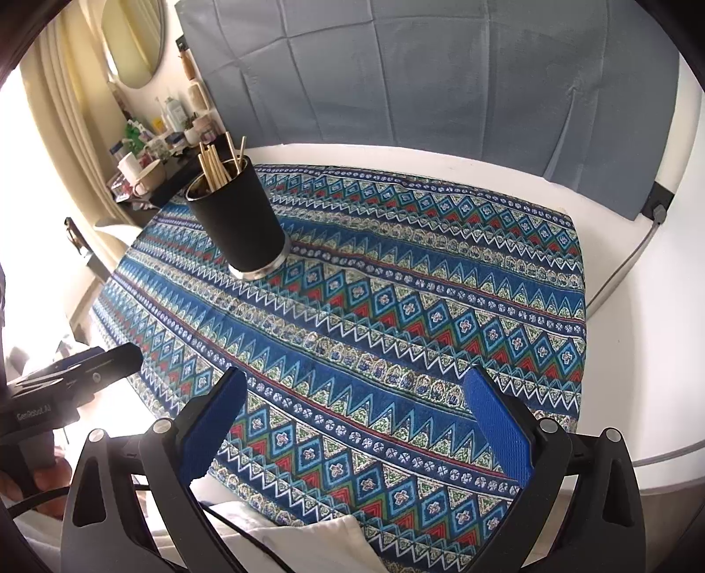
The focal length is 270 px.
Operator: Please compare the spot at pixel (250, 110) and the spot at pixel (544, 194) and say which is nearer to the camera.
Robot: spot at pixel (544, 194)
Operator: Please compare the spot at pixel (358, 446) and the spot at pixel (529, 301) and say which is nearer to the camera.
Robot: spot at pixel (358, 446)
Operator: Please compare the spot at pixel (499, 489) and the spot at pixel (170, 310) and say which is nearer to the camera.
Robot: spot at pixel (499, 489)
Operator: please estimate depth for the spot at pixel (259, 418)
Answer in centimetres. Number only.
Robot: 29.0
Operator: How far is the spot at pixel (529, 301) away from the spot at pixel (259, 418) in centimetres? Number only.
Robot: 37.8
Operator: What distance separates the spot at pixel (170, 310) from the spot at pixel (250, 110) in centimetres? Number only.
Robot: 60.4
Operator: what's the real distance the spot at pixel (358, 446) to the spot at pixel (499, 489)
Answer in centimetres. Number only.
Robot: 16.6
